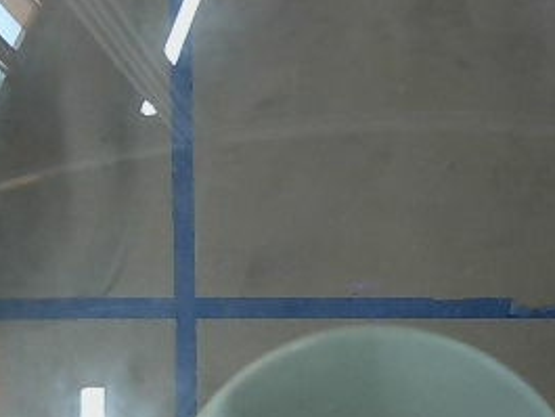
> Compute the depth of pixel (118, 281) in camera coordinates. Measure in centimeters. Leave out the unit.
41.8
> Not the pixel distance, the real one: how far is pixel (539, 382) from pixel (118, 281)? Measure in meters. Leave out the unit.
0.201
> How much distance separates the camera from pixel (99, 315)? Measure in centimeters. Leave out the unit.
37.9
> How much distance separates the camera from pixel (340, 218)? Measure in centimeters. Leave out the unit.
44.4
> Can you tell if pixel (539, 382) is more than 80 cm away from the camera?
no
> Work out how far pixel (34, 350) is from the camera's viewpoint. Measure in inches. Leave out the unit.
14.0
